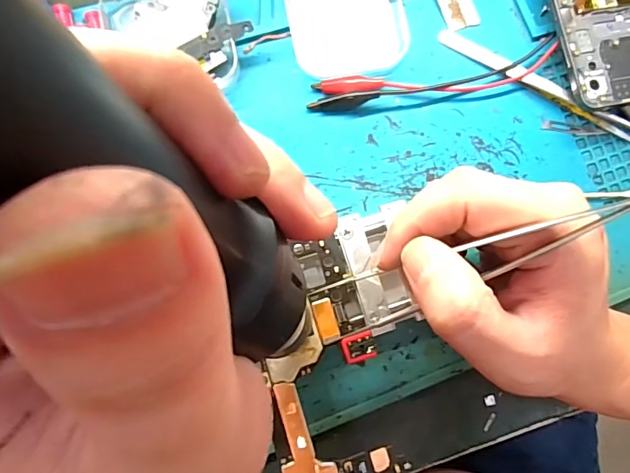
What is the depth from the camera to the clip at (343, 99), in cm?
25.6
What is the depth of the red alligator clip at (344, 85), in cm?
25.7
